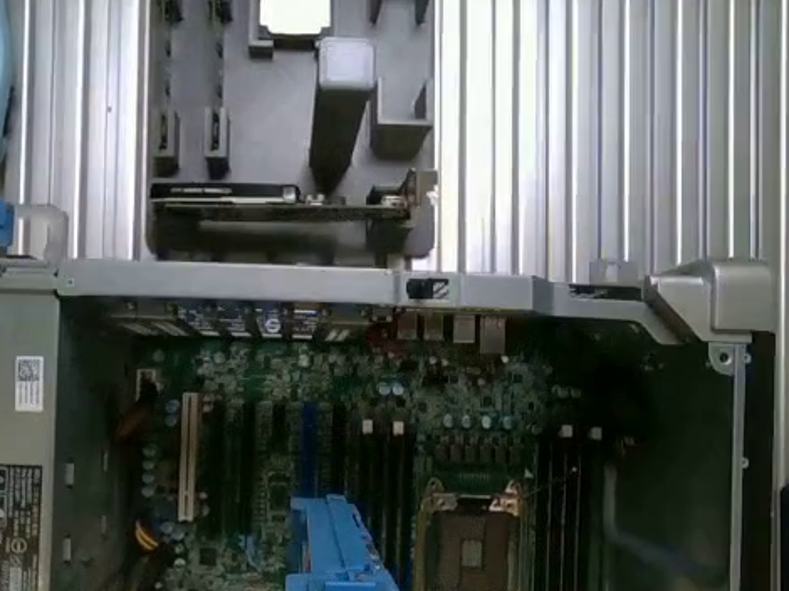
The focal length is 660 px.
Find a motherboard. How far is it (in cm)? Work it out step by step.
Position in the image: (464, 454)
Edges: (135, 521), (590, 511)
Size in pixels = √((590 - 135)² + (521 - 511)²) = 455 px
True size ≈ 31.3 cm
Distance = focal length · true size / size in pixels = 660 · 31.3 / 455 = 45.4 cm
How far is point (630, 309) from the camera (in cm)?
32.9
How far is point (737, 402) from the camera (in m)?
0.315
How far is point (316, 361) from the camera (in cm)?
46.1
